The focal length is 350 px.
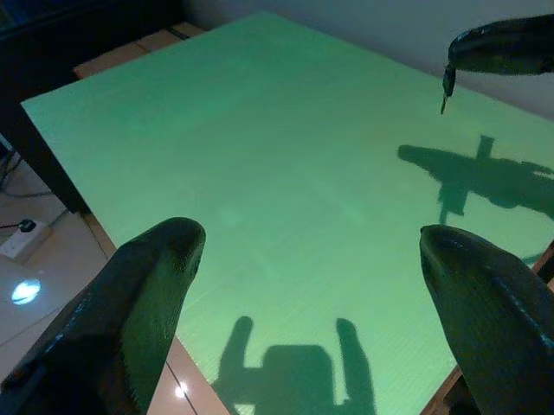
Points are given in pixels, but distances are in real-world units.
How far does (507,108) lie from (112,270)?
1.685 ft

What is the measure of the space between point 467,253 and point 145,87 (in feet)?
1.75

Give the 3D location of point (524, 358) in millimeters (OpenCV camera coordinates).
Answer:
(42, 26, 60)

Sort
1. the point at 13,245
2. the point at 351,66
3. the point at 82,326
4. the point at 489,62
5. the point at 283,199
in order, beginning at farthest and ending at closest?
the point at 13,245
the point at 351,66
the point at 283,199
the point at 489,62
the point at 82,326

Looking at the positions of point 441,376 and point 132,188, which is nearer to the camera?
point 441,376

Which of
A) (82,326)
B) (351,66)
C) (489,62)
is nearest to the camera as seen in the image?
(82,326)

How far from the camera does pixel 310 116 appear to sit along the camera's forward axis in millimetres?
452

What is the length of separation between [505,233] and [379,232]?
116 millimetres

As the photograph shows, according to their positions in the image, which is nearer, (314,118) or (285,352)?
(285,352)

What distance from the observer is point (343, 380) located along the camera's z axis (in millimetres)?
248

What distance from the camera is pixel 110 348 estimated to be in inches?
2.21

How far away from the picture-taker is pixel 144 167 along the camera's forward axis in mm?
397

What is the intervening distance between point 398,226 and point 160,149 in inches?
11.12

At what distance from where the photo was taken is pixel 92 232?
98.3cm

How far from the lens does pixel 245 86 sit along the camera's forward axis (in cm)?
50.7

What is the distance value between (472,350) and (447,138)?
0.39 metres

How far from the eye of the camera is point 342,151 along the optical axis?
1.332 ft

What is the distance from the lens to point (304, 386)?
24.6 cm

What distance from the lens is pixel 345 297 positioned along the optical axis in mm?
288

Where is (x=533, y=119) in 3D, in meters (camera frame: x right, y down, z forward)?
(0.309, -0.111, 0.427)

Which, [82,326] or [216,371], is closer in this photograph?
[82,326]

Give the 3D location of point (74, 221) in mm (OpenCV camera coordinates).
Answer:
(-596, 34, 1007)

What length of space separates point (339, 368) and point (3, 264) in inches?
40.45
